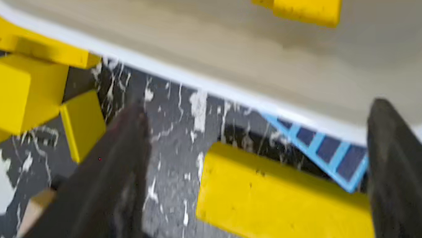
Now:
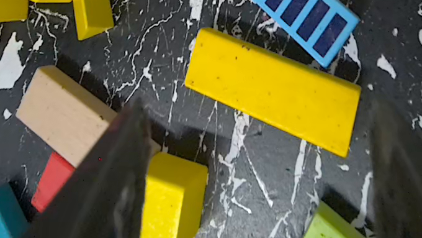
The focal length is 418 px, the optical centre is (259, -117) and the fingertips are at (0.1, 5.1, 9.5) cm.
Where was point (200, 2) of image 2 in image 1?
[203, 110]
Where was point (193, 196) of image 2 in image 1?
out of view
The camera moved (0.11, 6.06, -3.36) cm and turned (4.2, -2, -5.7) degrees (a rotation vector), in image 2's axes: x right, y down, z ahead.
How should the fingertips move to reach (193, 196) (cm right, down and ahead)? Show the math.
Same point in image 1: out of view, so can't triangulate
Estimated depth ≈ 21.3 cm
Right of the camera ≈ -3.3 cm
Down from the camera ≈ 14.9 cm
Offset = (right, down, depth) - fingertips = (-3.3, 14.9, 21.3) - (0.1, 5.1, 9.5) = (-3.4, 9.8, 11.8) cm
Between the fingers? no
